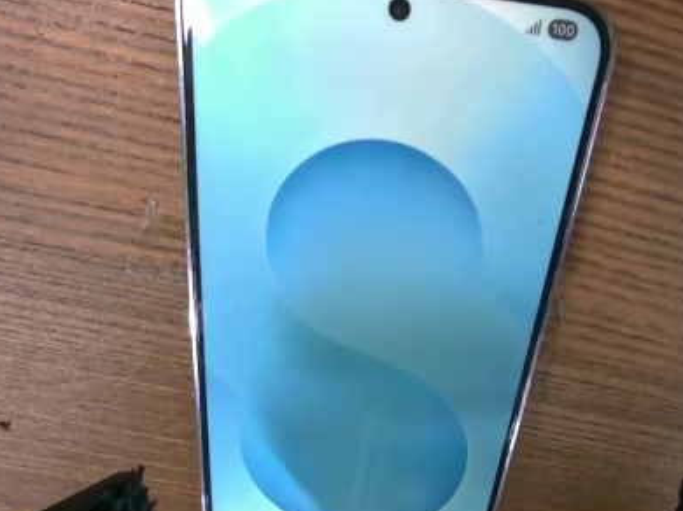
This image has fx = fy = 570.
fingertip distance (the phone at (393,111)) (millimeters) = 67
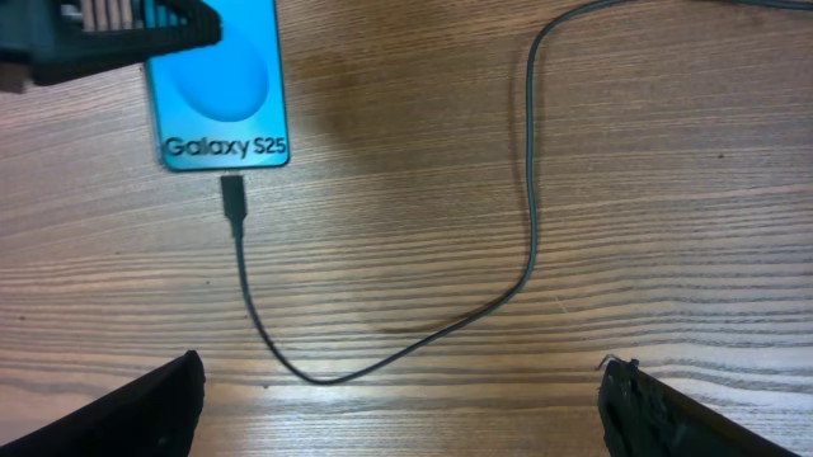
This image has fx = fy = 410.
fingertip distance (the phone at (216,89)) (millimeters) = 181
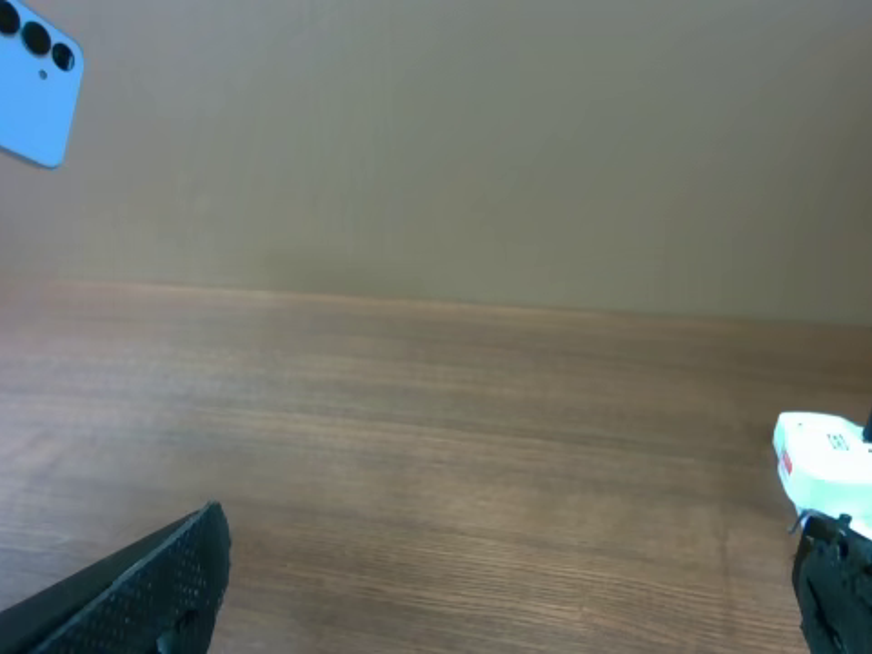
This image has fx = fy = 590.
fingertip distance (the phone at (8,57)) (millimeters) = 285
